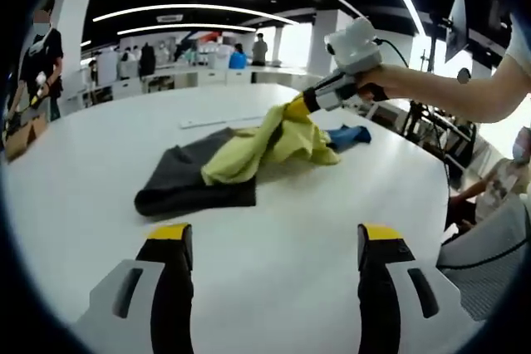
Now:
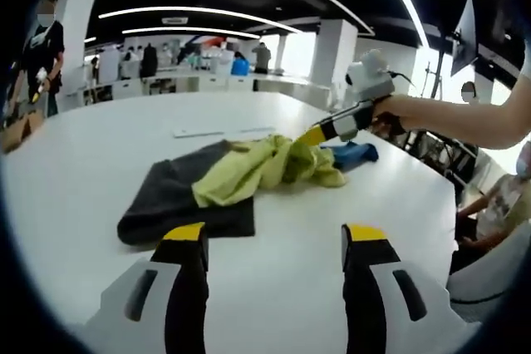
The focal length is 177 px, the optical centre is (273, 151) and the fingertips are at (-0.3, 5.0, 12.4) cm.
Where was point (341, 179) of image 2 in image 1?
[335, 158]
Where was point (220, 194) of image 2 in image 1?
[226, 174]
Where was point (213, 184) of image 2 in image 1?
[220, 166]
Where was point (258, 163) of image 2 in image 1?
[260, 144]
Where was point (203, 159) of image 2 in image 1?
[209, 145]
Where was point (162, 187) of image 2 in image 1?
[174, 168]
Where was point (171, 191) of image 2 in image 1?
[182, 172]
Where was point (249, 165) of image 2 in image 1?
[252, 148]
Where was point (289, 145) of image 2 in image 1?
[287, 127]
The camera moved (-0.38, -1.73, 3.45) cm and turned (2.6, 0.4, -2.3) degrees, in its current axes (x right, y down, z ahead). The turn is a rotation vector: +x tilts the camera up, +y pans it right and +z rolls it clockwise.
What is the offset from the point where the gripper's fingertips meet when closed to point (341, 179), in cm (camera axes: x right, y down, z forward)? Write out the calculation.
Match in image 1: (335, 158)
Lens distortion: too large to triangulate
Estimated depth ≈ 30.7 cm
Right of the camera ≈ 12.7 cm
Down from the camera ≈ 5.3 cm
From the fingertips = (right, down, depth) − fingertips = (12.7, 5.3, 30.7) − (-0.3, 5.0, 12.4) = (13.0, 0.3, 18.3) cm
Between the fingers? no
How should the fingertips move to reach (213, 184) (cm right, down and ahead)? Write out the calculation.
Match in image 1: (220, 166)
Lens distortion: too large to triangulate
Estimated depth ≈ 22.2 cm
Right of the camera ≈ -7.8 cm
Down from the camera ≈ 4.4 cm
From the fingertips = (right, down, depth) − fingertips = (-7.8, 4.4, 22.2) − (-0.3, 5.0, 12.4) = (-7.5, -0.6, 9.8) cm
Between the fingers? no
